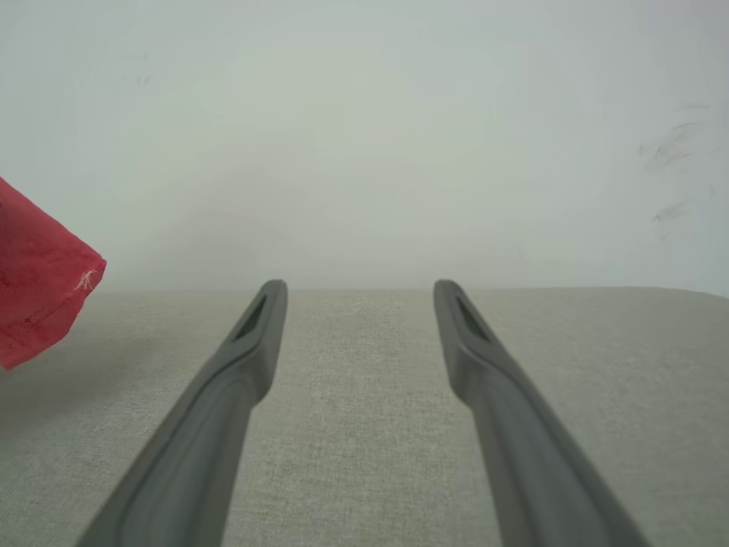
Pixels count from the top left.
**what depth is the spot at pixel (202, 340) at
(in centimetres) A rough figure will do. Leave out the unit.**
34

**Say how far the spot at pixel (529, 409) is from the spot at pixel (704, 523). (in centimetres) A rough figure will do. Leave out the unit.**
21

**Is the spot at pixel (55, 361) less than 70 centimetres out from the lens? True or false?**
true

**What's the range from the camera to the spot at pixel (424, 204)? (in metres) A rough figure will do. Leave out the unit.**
0.56

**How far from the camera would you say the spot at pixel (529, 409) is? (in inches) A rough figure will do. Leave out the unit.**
3

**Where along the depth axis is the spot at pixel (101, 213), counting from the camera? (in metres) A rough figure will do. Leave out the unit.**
0.63

